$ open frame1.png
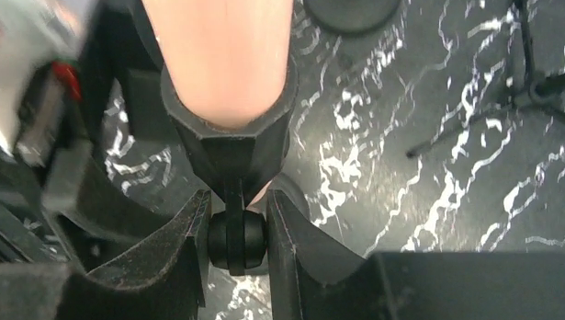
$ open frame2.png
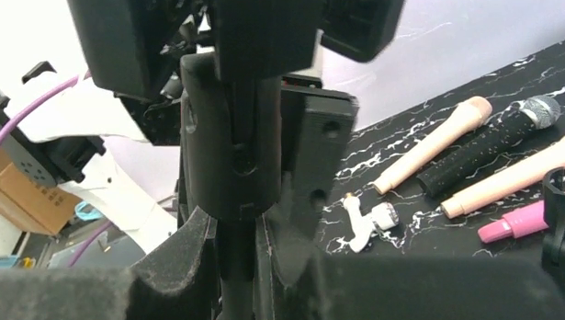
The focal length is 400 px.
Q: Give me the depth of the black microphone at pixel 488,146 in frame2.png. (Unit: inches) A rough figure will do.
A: 25 inches
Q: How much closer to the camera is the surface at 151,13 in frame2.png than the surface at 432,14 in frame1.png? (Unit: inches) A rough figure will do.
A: 15 inches
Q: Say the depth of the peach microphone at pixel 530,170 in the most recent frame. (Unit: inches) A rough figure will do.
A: 23 inches
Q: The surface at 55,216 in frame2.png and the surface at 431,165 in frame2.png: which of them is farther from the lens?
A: The surface at 55,216 in frame2.png
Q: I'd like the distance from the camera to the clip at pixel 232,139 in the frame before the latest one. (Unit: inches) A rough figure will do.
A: 4 inches
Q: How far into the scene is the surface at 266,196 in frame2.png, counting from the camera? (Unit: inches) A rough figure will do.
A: 4 inches
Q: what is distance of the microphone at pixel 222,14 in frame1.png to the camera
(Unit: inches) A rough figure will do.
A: 3 inches
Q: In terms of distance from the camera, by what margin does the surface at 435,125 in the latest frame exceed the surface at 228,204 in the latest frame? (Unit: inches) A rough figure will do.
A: 26 inches
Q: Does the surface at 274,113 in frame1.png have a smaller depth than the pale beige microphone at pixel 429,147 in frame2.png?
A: Yes
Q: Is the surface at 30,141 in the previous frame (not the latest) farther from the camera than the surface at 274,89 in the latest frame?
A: Yes
